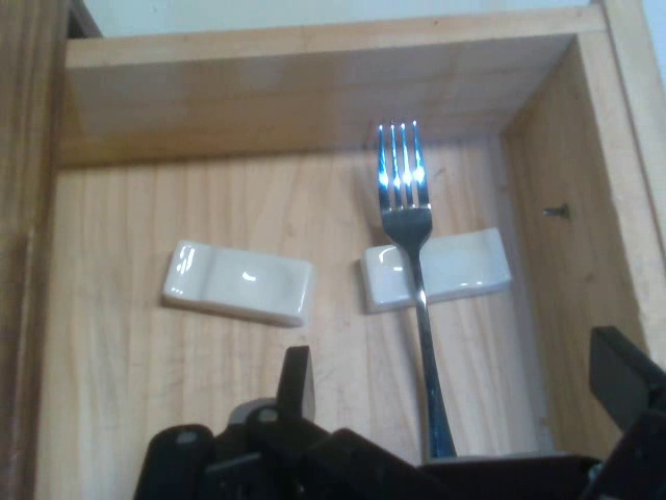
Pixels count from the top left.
Q: Find the depth of the steel fork at (x=416, y=260). I need it in centimetres. Leave out the unit.
A: 33.6
Q: What distance separates the steel fork at (x=416, y=260) from the spot at (x=323, y=324)? I need it in centimetres. Leave out the unit.
A: 6.2
Q: Give me the range from the camera to the spot at (x=323, y=324). I need it in centimetres. Leave out the unit.
A: 34.4
Q: Say which is more distant from the camera: the spot at (x=199, y=144) or the spot at (x=516, y=479).
A: spot at (x=199, y=144)
Q: am i right that the spot at (x=100, y=152) is further from camera than the spot at (x=599, y=110)
A: yes
Q: Not the pixel distance, the real one: how far is the spot at (x=599, y=110) from the spot at (x=100, y=152)? I need it in centimetres. Leave out the unit.
A: 26.3
Q: what depth is the spot at (x=373, y=269) at
I need it in centimetres. Leave out the unit.
A: 33.8
Q: Give me the range from the camera to the spot at (x=455, y=222). I need it in centimetres. Leave out the unit.
A: 36.3
